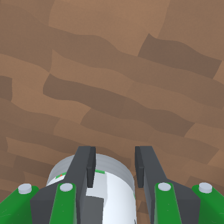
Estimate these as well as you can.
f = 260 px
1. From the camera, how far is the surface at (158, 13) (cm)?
about 12.6 centimetres
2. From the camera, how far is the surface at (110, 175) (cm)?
about 16.2 centimetres
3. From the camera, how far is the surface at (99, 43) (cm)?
about 13.5 centimetres
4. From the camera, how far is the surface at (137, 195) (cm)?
about 19.7 centimetres
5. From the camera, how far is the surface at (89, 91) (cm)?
about 15.0 centimetres
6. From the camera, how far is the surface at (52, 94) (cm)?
about 15.2 centimetres
